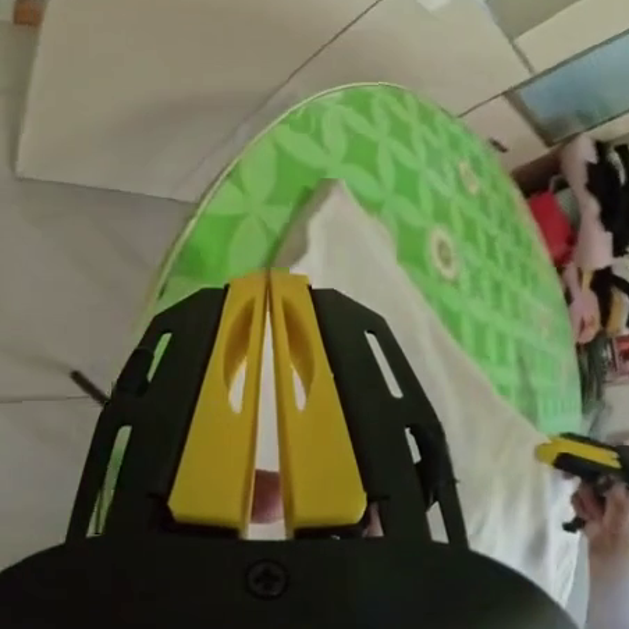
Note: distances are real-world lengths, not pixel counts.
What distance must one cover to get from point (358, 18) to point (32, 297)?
946 millimetres

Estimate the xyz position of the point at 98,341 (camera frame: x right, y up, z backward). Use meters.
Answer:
(-0.556, -0.079, -0.914)

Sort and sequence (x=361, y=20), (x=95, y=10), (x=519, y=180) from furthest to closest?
(x=519, y=180), (x=361, y=20), (x=95, y=10)

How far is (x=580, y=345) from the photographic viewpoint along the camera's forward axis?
70.28 inches

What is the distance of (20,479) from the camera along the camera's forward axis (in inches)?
28.36

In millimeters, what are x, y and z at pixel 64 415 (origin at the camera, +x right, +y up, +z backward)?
(-608, -265, -829)

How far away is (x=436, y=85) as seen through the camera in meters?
0.796

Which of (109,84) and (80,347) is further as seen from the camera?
(80,347)

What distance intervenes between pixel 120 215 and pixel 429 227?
2.937ft

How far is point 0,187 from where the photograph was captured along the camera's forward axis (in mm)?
753

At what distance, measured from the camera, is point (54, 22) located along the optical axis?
0.396 metres

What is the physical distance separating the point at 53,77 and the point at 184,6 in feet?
0.904

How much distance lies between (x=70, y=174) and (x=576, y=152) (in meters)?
1.583

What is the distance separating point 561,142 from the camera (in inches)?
45.79

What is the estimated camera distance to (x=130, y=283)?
0.993m

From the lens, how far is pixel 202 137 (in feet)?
2.728

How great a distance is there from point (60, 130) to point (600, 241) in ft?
5.297

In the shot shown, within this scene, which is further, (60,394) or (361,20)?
(60,394)

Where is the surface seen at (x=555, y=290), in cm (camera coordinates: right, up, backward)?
(61.8, 5.0, -90.9)

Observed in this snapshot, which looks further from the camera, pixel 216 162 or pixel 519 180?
pixel 519 180

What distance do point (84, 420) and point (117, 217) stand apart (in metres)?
0.563

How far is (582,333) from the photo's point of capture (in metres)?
1.716

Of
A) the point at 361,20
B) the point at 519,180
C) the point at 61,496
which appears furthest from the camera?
the point at 519,180
